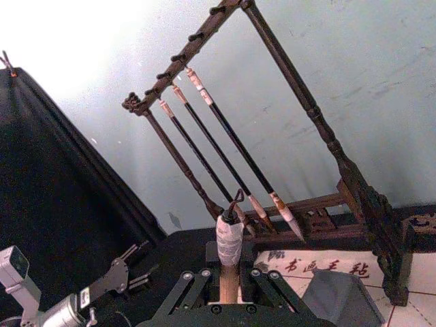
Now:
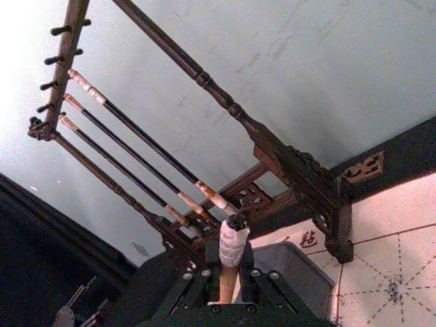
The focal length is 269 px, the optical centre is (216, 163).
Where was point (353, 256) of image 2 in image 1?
[407, 302]
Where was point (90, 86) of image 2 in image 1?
[203, 87]
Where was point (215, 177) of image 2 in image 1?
[275, 183]
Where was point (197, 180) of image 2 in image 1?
[273, 191]
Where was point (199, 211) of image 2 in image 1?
[263, 216]
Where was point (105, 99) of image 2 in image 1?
[212, 102]
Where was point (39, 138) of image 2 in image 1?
[131, 111]
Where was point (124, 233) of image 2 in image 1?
[165, 202]
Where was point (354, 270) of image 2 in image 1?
[406, 316]
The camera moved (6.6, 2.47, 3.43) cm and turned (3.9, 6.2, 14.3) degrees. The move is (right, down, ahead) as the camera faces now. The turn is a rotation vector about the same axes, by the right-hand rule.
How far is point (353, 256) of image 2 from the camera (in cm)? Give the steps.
Match in image 1: (407, 302)
Lens distortion: small
Without the rotation = (407, 302) rotated by (-3.9, -6.2, -14.3) degrees = (400, 268)
Shift in x = 400 − 353 = 47 px
Pixels from centre = 400 − 216 = 184 px
Depth = (focal length × move right − pixels from centre × move ahead) ÷ shift = (269 × 6.6 − 184 × 3.43) ÷ 47 = (1775.4 − 631.12) ÷ 47 = 1144.28 ÷ 47 = 24.3 cm
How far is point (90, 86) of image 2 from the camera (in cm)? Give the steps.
Match in image 1: (203, 87)
Lens distortion: small
Without the rotation = (203, 87) rotated by (-3.9, -6.2, -14.3) degrees = (158, 114)
Shift in x = 158 − 90 = 68 px
Pixels from centre = 158 − 216 = -58 px
Depth = (focal length × move right − pixels from centre × move ahead) ÷ shift = (269 × 6.6 − (-58) × 3.43) ÷ 68 = (1775.4 − (-198.94)) ÷ 68 = 1974.34 ÷ 68 = 29.0 cm
